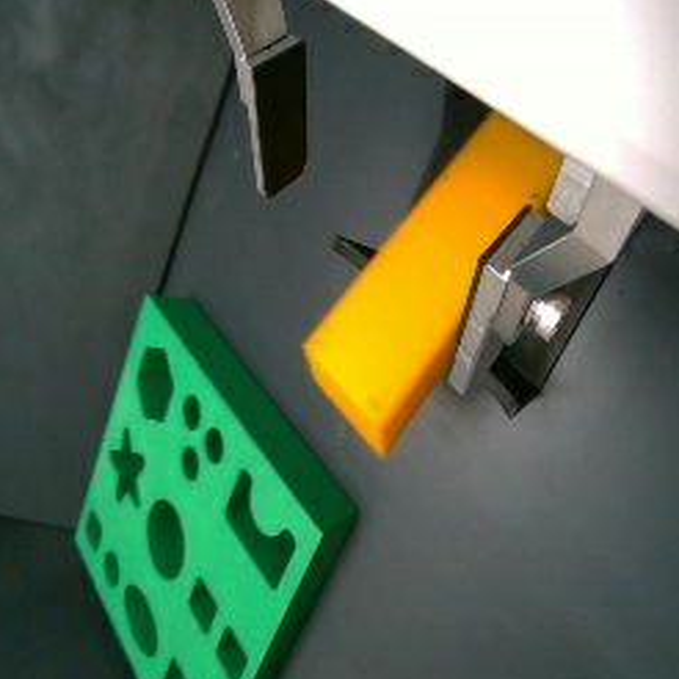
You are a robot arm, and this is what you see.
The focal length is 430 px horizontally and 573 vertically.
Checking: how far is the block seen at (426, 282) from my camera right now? 0.207 meters.
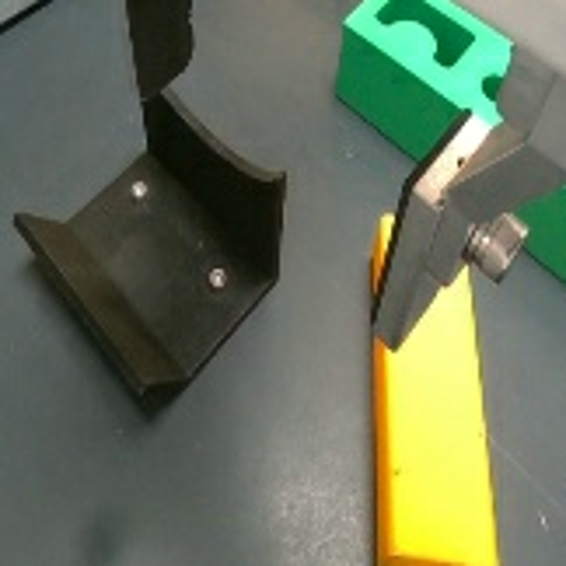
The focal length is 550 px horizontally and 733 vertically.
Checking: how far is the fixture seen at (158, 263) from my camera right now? 0.336 meters.
